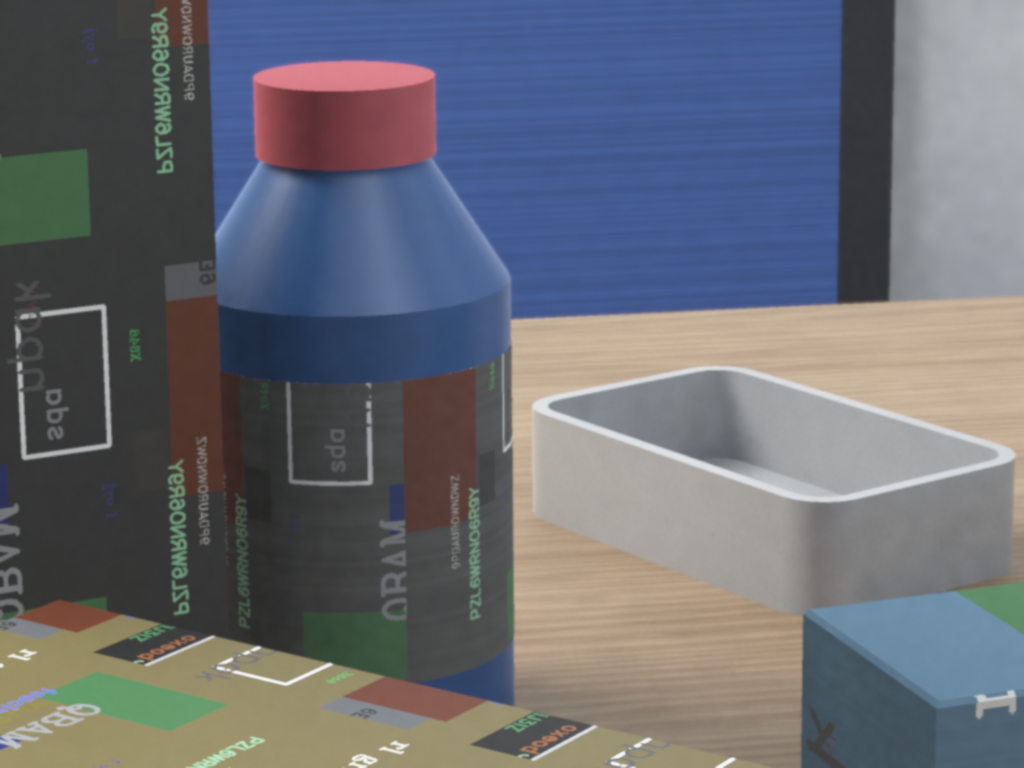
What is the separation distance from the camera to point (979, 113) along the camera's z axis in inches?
119.47

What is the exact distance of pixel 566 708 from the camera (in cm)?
57.4

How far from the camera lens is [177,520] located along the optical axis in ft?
1.614

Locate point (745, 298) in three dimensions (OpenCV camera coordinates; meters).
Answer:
(0.167, -0.061, 2.337)

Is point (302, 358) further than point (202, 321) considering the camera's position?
Yes

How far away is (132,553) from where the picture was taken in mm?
490

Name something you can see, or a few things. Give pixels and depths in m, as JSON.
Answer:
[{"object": "tray", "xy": [763, 520], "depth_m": 0.624}]

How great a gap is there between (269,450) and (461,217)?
50 mm

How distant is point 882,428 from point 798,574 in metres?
0.065

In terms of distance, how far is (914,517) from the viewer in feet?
2.054

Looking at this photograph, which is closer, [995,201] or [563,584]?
[563,584]

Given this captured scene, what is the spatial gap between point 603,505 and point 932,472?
67 mm

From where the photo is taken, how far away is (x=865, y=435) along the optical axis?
2.226 ft

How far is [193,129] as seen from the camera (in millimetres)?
479

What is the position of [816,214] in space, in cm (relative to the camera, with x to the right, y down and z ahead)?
(21.7, -12.1, 233.0)

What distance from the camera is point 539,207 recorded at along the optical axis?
7.533 ft

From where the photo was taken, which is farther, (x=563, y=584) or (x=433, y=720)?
(x=563, y=584)

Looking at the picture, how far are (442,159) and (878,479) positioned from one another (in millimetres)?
1613
